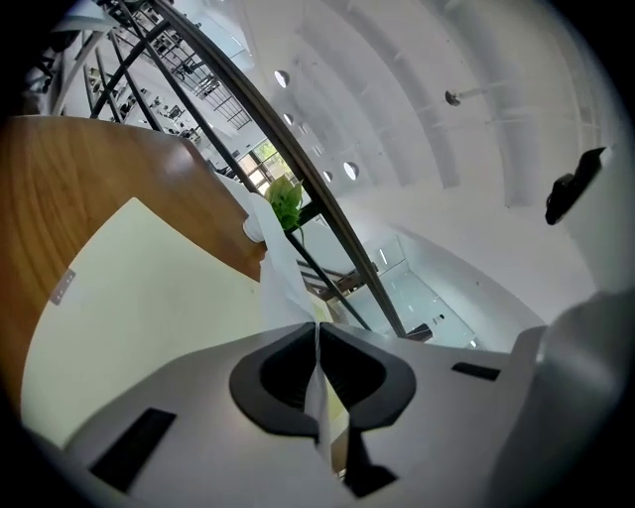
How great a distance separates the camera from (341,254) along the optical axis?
94.74 inches

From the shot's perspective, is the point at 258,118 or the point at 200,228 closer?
the point at 200,228

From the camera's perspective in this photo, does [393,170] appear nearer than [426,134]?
No

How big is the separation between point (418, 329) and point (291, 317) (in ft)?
5.74

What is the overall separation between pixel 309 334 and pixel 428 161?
3.88m

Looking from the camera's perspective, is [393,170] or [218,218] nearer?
[218,218]

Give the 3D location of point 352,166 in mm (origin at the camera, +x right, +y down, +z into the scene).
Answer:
(898, -2116, 3349)

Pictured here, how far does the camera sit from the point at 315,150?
16.238ft

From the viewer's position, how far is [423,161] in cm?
255.8

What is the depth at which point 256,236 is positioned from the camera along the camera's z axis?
404mm

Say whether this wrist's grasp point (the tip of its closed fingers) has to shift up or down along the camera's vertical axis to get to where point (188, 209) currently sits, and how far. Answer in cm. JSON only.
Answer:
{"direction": "up", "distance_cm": 13.6}

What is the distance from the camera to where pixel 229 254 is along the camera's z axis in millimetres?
292

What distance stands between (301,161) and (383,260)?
3.77 metres

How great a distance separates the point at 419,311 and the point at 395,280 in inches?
43.45

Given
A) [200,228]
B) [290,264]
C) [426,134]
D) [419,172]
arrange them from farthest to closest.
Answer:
[419,172], [426,134], [200,228], [290,264]

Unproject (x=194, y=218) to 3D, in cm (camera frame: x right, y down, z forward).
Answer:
(-23.8, -6.5, 24.5)

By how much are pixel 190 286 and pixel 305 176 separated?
474 millimetres

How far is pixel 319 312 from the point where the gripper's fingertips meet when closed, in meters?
0.32

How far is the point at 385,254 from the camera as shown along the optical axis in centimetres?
367.2

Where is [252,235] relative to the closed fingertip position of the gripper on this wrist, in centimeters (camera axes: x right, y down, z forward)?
(-18.6, -9.9, 29.1)

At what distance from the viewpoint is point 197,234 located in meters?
0.23

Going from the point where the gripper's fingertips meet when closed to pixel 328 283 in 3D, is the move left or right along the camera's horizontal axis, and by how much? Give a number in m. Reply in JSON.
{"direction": "right", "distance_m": 0.057}

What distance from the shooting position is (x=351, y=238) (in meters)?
0.62

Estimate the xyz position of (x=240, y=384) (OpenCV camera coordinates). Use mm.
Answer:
(-28, 50, 42)

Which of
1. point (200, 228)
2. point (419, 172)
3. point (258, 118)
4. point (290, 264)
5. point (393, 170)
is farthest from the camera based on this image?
point (393, 170)

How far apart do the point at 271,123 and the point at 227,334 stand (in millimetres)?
592

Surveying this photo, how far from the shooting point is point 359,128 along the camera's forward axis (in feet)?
10.89
